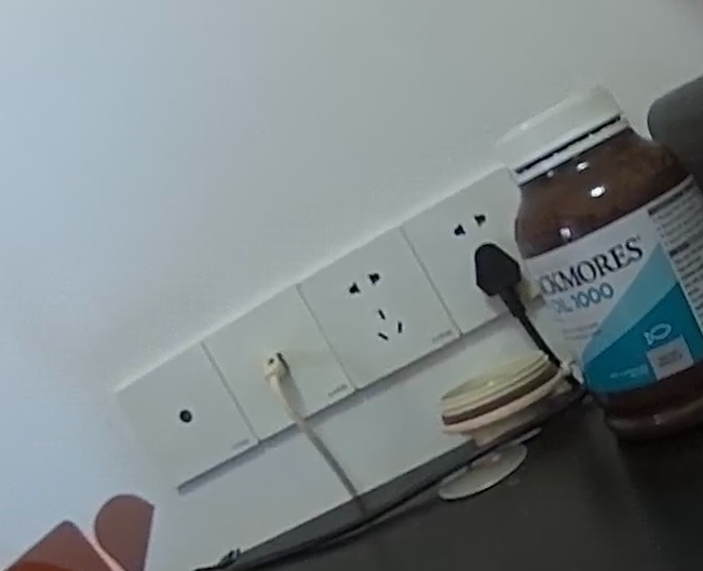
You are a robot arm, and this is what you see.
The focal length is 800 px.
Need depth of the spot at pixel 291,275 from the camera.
582 millimetres.
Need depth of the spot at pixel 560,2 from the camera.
534 millimetres.
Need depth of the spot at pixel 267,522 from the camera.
597 millimetres.
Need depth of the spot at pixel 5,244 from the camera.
619 millimetres.
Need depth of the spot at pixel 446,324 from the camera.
561 millimetres.
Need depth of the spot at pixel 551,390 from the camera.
490 millimetres.
